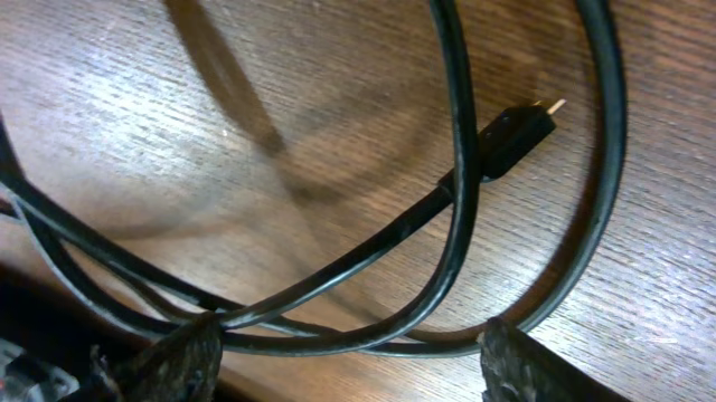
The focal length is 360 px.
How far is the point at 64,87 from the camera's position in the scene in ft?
0.471

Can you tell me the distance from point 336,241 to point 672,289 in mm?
106

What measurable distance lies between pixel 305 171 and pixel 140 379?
80 millimetres

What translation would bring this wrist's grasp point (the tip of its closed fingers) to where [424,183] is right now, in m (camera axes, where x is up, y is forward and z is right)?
(0.040, 0.020, 0.022)

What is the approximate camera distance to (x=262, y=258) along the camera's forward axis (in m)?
0.152

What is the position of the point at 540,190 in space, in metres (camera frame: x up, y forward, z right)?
(0.003, 0.105, 0.054)

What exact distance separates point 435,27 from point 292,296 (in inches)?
3.13

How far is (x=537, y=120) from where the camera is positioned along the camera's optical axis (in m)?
0.085

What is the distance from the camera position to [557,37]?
0.088m

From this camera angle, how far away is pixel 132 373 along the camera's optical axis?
0.062m

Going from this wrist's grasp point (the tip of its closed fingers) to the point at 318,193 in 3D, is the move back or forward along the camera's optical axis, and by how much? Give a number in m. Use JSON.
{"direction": "forward", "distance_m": 0.034}

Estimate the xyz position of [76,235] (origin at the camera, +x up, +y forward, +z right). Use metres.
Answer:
(-0.010, 0.105, -0.081)

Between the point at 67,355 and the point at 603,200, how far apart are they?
26.8 centimetres

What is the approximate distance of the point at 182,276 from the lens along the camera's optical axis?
17.3 cm

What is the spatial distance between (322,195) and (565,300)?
0.289 ft

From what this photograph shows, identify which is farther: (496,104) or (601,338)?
(601,338)

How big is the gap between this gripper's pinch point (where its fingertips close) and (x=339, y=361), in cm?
8.1

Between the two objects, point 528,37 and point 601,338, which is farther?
point 601,338

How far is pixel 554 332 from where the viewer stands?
0.125 m

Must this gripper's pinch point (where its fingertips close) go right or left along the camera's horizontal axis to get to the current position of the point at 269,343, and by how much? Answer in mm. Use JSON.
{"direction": "left", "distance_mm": 26}

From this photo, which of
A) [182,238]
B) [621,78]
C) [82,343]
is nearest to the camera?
[621,78]

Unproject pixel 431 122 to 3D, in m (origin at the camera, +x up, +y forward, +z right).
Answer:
(0.023, 0.106, 0.022)

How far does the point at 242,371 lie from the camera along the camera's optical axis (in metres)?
0.193

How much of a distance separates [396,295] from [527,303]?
4.6 centimetres

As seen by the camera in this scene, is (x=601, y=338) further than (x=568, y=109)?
Yes

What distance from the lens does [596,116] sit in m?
0.093

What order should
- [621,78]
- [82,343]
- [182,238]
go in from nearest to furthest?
[621,78]
[182,238]
[82,343]
